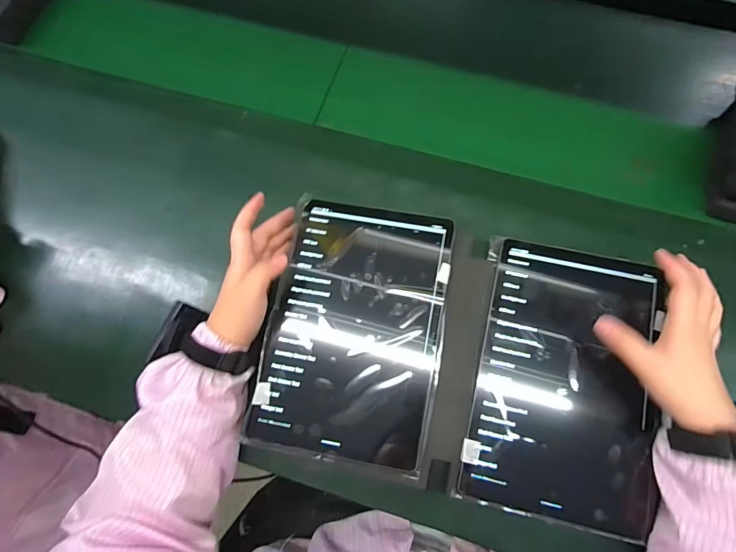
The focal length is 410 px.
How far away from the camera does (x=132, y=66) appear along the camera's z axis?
1.779 ft

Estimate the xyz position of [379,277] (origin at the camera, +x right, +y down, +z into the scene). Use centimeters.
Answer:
(1.4, 0.1, 41.9)

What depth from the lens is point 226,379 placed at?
390 mm

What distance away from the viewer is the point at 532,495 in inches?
13.80

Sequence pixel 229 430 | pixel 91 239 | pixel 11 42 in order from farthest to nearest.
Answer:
pixel 11 42
pixel 91 239
pixel 229 430

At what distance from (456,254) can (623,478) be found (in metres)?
0.26

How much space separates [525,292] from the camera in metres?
0.40

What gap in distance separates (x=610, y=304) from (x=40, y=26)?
2.609 feet

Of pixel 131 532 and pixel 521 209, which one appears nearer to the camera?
pixel 131 532

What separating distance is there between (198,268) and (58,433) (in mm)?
416

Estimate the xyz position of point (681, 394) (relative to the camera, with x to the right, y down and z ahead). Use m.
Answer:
(0.257, 0.097, 0.309)

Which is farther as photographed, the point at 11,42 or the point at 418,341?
the point at 11,42

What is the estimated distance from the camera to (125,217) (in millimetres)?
501

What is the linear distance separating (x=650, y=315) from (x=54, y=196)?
2.235 feet

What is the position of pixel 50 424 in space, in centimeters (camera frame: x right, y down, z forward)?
(-47.7, 22.7, 65.2)

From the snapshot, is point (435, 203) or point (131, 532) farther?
point (435, 203)

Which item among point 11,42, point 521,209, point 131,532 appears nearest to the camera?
point 131,532

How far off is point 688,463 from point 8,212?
0.77m

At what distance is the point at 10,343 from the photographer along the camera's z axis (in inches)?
19.52

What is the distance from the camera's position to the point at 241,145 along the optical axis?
1.692 feet

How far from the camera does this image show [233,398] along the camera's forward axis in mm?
394

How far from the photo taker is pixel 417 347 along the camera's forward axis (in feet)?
1.31

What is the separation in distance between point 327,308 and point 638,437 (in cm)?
32.1
